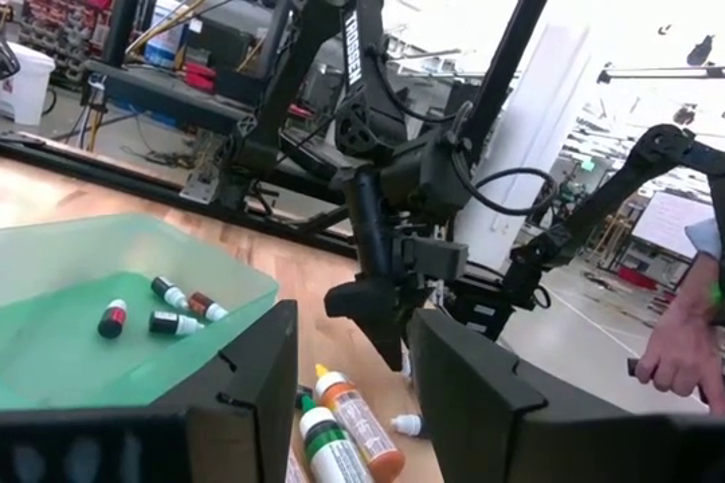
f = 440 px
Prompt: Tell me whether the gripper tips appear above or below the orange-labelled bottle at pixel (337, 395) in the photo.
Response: above

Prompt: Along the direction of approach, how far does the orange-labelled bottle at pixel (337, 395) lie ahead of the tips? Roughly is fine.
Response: ~7 in

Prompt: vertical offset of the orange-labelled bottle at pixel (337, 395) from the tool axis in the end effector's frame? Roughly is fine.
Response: down by 7 in

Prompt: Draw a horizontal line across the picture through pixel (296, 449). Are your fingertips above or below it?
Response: above

